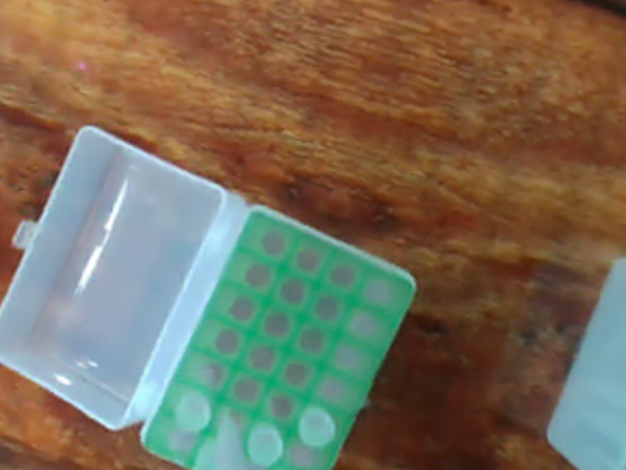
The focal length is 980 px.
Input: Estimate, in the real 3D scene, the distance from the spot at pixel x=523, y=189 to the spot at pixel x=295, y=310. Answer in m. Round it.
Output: 0.15 m
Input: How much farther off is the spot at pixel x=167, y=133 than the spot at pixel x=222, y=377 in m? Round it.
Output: 0.10 m
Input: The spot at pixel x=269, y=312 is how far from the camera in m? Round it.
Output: 0.36 m
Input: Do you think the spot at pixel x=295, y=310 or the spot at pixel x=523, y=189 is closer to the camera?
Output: The spot at pixel x=295, y=310
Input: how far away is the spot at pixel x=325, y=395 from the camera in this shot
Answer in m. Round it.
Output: 0.37 m
